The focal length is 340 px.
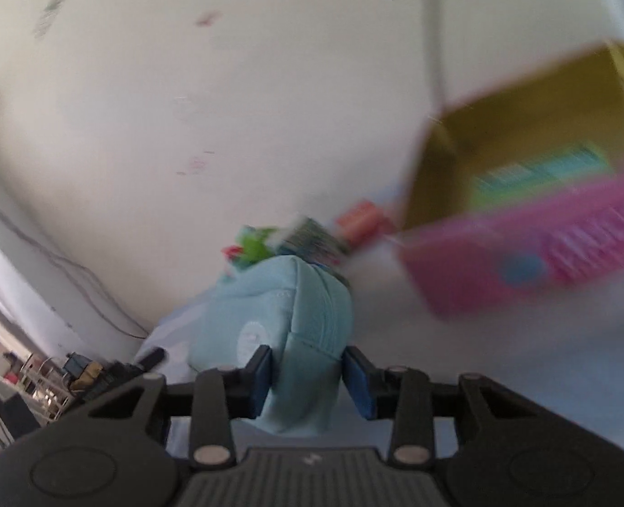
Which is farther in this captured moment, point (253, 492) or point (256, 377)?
point (256, 377)

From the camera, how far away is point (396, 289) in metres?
0.227

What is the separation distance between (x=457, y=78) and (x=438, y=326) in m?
0.348

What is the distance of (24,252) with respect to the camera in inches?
25.65

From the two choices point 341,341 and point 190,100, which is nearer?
point 341,341

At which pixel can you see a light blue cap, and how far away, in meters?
[289, 322], 0.121 meters

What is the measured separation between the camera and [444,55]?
353 millimetres

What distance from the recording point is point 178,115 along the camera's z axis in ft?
1.453

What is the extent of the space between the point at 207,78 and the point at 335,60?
0.580 ft

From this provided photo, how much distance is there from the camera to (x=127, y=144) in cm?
47.5

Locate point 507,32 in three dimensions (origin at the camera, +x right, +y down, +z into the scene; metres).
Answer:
(0.251, -0.292, 0.315)

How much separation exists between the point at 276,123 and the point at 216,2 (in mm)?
200

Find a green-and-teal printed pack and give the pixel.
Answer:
(540, 173)

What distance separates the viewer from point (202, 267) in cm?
58.8

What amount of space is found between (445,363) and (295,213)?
383 mm

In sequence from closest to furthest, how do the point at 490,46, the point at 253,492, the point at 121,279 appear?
the point at 253,492 → the point at 490,46 → the point at 121,279

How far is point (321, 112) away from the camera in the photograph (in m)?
0.422

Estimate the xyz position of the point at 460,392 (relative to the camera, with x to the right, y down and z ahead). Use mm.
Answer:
(40, 36, 78)

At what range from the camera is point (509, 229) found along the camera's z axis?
0.115 metres
